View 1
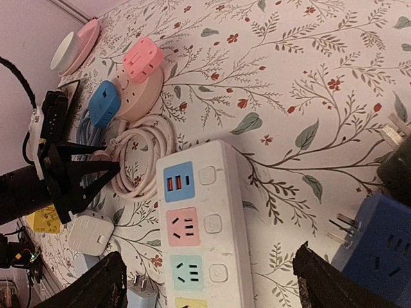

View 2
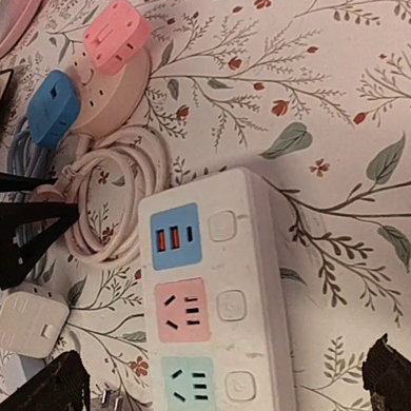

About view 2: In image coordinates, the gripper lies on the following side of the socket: right.
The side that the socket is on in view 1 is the left.
